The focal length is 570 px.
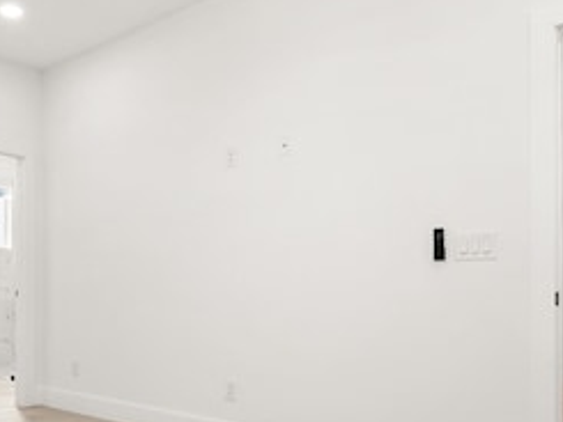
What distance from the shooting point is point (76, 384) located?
439cm

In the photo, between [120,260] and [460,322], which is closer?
[460,322]

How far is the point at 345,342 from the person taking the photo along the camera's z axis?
3.19 m

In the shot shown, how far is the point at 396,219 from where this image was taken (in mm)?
3141

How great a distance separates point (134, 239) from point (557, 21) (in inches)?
111

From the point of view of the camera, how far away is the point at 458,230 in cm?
296

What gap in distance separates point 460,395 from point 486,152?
115cm

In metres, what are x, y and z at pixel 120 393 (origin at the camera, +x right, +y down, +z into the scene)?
(-1.25, 1.41, 4.09)

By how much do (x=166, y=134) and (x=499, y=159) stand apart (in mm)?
2227

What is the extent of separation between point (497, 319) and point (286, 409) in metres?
1.26

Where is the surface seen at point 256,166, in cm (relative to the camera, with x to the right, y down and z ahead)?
(-20, -25, 368)

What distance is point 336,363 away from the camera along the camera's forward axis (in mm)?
3200

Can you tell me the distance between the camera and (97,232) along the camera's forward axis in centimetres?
445

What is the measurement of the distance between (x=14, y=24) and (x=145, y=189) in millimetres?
1555

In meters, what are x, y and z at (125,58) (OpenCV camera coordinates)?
(-1.26, -1.16, 4.49)

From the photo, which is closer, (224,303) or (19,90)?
(224,303)

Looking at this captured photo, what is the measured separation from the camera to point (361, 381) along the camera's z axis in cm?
310

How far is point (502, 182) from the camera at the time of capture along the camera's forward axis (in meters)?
2.90

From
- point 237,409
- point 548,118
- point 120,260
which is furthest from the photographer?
point 120,260

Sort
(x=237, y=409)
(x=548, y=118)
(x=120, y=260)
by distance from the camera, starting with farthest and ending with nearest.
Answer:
(x=120, y=260), (x=237, y=409), (x=548, y=118)

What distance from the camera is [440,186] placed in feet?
10.0

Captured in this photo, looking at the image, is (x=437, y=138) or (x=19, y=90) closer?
(x=437, y=138)

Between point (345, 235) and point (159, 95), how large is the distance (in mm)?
1856
